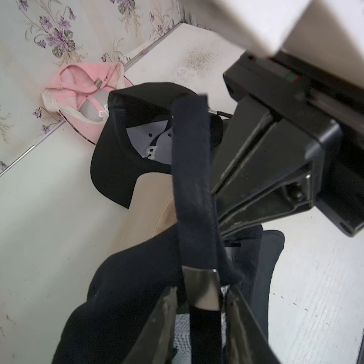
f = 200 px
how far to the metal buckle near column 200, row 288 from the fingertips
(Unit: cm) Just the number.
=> 1.3
